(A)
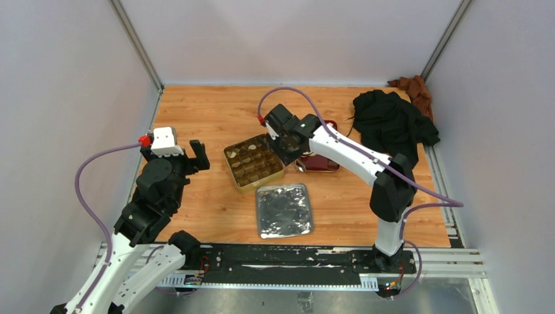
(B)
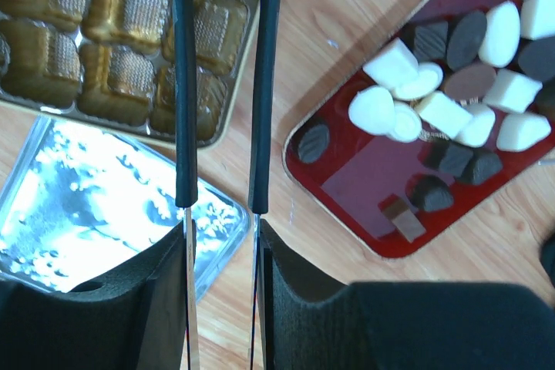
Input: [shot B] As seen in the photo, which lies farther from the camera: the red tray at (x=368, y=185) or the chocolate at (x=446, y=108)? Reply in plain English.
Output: Probably the red tray.
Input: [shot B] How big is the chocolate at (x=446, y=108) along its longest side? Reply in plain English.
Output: I'd guess 0.04 meters.
